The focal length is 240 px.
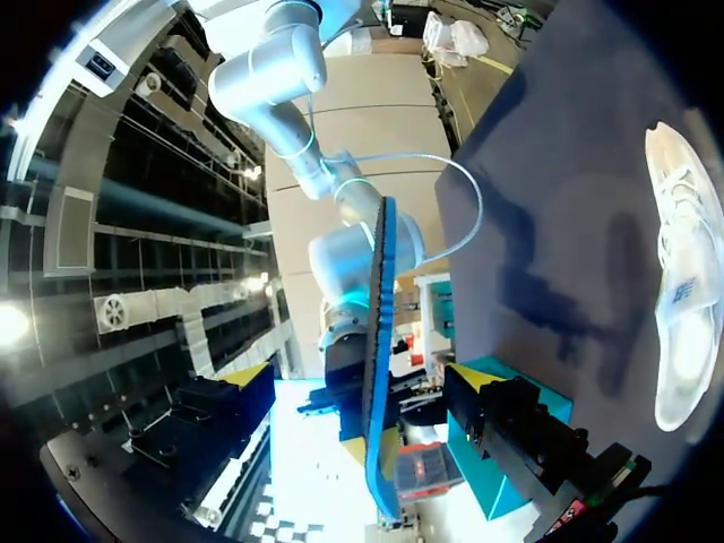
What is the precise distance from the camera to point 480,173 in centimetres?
55.1

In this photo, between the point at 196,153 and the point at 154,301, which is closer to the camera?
the point at 154,301

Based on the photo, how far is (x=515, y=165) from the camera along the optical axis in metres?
0.392

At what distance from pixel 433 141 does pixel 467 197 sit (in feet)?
5.869

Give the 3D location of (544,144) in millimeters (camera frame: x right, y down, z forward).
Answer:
(332, -238, 281)

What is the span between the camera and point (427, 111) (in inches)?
78.15

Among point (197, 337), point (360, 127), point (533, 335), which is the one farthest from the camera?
point (197, 337)

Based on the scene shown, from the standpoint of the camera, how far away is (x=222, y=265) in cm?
610.9

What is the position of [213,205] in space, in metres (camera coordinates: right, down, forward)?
(-3.954, -1.946, 5.396)

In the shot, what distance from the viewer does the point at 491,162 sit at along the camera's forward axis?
481 mm

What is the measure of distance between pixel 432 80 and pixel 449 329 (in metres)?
2.635

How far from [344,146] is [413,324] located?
1751mm

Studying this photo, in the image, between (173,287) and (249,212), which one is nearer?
(173,287)

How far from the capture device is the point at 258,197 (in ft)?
24.846

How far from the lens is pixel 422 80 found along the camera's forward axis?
1922 millimetres

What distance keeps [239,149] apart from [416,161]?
269.44 inches

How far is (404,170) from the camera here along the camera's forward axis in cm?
203.0

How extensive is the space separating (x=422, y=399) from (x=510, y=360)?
114.5cm

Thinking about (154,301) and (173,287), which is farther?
(173,287)

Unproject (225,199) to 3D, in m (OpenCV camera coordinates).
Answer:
(-3.913, -2.271, 5.959)

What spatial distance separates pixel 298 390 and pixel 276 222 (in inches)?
57.45

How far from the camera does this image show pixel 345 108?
197.8 cm

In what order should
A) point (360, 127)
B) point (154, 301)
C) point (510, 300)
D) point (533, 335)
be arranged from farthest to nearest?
1. point (154, 301)
2. point (360, 127)
3. point (510, 300)
4. point (533, 335)
